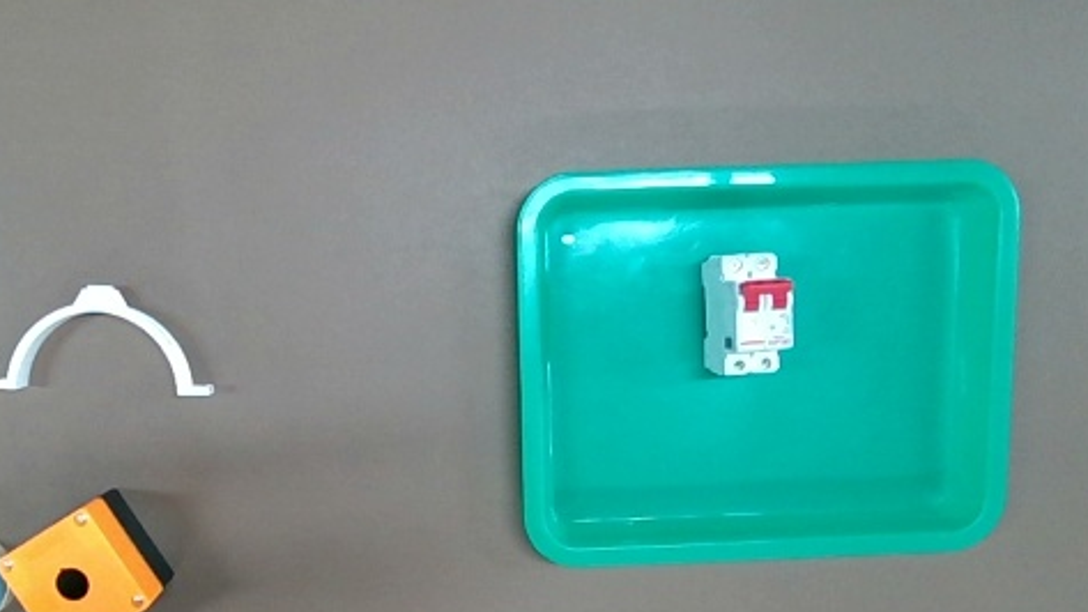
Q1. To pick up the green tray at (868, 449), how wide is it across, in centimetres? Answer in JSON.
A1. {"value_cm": 32.7}

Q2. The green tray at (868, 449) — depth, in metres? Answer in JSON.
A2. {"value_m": 0.627}

